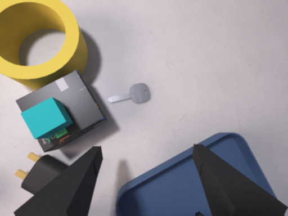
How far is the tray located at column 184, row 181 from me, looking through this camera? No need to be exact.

Somewhere near 22 cm.

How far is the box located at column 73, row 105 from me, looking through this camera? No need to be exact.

Somewhere near 18 cm.

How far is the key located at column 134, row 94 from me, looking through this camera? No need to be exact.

Somewhere near 23 cm.

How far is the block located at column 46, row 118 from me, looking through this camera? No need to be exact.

Somewhere near 16 cm.

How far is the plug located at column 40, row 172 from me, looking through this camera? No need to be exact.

Somewhere near 18 cm.

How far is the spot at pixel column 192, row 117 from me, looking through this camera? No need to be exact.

Somewhere near 24 cm.

